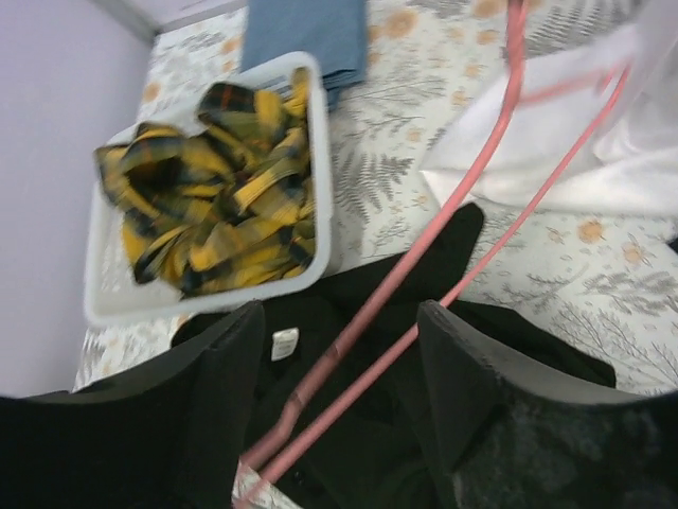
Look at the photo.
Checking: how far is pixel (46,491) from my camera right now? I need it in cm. Approximately 4.9 cm
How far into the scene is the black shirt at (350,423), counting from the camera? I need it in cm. Approximately 37.9 cm
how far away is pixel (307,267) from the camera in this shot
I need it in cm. Approximately 39.8 cm
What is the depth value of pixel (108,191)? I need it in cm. Approximately 50.2 cm
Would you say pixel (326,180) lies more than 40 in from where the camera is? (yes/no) No
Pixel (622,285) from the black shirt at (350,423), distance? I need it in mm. Approximately 268 mm
